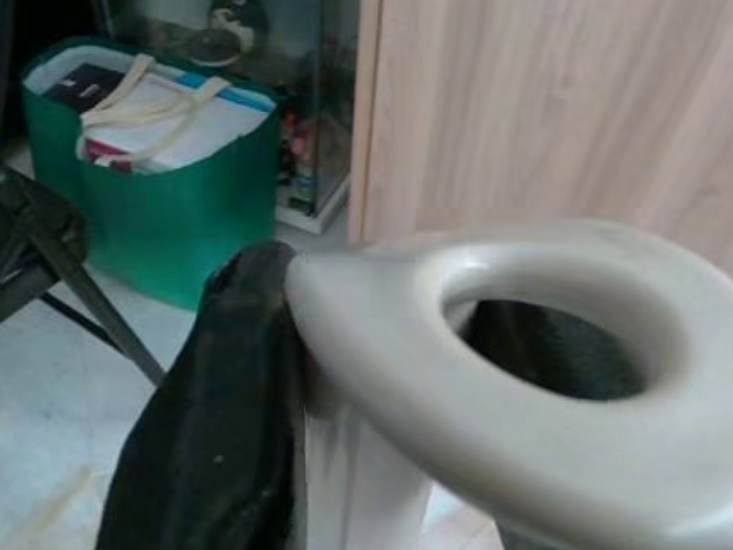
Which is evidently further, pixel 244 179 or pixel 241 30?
pixel 241 30

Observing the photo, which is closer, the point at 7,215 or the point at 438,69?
the point at 7,215

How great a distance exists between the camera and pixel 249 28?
1102 mm

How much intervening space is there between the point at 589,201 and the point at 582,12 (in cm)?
17.3

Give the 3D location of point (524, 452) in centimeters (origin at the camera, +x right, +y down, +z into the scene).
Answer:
(1.7, 1.9, 7.7)

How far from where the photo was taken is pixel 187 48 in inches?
42.63

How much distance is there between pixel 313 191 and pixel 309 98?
146 millimetres

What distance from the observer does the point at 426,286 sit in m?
0.068

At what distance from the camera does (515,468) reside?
0.251 ft

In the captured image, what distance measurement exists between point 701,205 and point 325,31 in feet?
1.652

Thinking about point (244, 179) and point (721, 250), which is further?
point (244, 179)

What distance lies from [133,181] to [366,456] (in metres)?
0.813

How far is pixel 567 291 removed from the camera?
0.226 ft

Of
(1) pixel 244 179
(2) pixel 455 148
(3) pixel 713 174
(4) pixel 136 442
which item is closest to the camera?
(4) pixel 136 442

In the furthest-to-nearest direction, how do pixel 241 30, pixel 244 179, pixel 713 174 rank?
1. pixel 241 30
2. pixel 244 179
3. pixel 713 174

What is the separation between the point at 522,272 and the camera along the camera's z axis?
2.73 inches

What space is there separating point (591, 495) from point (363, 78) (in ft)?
2.001

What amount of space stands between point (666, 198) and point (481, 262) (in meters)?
0.597

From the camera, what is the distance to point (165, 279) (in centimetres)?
95.4

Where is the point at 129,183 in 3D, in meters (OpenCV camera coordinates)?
(-0.292, -0.113, 0.838)

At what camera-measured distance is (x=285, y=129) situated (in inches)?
40.00

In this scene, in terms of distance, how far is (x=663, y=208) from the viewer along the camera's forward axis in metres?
0.620

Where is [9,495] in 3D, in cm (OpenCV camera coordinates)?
(-42.8, 26.5, 79.5)
